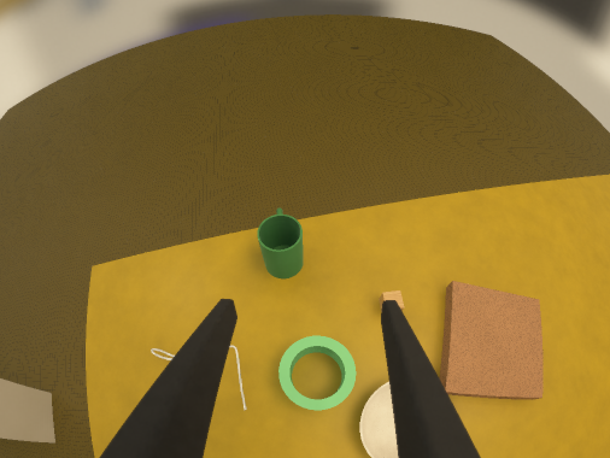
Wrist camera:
If you measured straight from the mug at 281,238 to the block at 392,297 with a ruler, what would you get in centimetres? Answer in a sentence. My estimate is 21.4 cm.
Now find how far the spot at pixel 193,78 is from the box at 491,344. [centimetres] Tell me briefly. 285.3 cm
Which is farther away in this picture, the spot at pixel 56,159 or the box at 491,344? Answer in a sentence. I think the spot at pixel 56,159.
